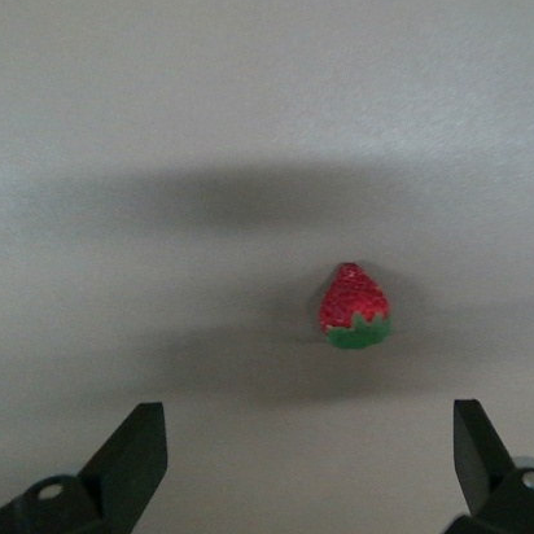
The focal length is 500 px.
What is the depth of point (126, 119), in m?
0.233
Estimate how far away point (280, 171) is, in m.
0.235
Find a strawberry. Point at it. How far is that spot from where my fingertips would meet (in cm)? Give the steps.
Where the fingertips would meet: pixel (311, 407), depth ≈ 16.4 cm
Strawberry: pixel (354, 314), depth ≈ 21.5 cm
Forward = object depth − fingertip depth = 21.5 − 16.4 = 5.1 cm
Right of the fingertips ≈ 1.5 cm
Down from the fingertips ≈ -2.2 cm
Straight-line distance = √(forward² + right² + down²) = √(5.1² + 1.5² + (-2.2)²) = 5.8 cm
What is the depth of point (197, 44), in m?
0.229
